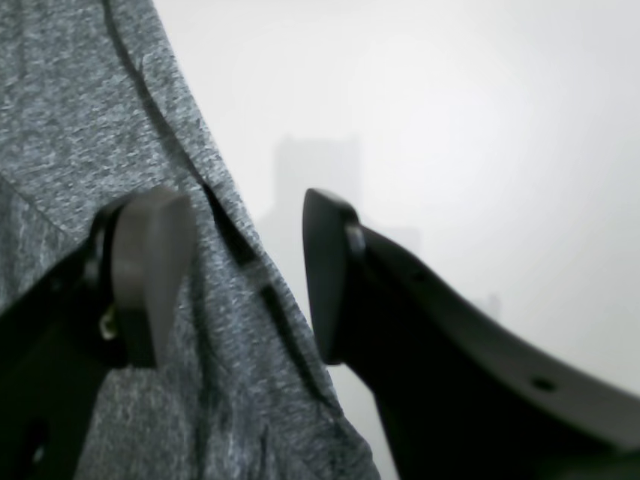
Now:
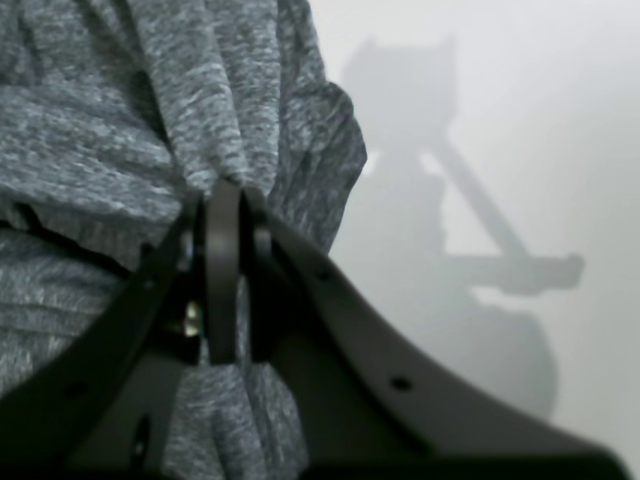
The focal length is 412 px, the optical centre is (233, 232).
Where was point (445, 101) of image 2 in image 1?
hidden
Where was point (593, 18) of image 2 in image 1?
[528, 272]
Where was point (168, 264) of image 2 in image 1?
on the gripper
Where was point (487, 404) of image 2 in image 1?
on the gripper
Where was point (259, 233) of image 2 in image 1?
on the gripper
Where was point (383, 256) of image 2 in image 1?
out of view
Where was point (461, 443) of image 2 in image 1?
on the gripper
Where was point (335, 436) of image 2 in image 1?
on the gripper
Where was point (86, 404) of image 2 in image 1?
on the gripper
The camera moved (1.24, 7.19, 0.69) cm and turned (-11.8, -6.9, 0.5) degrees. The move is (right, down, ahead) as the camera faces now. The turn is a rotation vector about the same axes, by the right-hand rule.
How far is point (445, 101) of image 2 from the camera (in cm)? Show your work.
In image 1: hidden, so can't triangulate
Depth by eye ≈ 18.4 cm
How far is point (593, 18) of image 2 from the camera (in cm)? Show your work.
In image 1: (528, 272)
Lens distortion: small
Corrected for the turn = (528, 272) rotated by (11.8, 6.9, -0.5) degrees = (611, 183)
Parallax in y = 183 - 18 = 165 px
Pixels from centre = 183 - 232 = -49 px
Depth = (focal length * move down - pixels from centre * move ahead) / parallax = (412 * 7.19 - (-49) * 0.69) / 165 = (2962.28 - (-33.81)) / 165 = 2996.09 / 165 = 18.2 cm
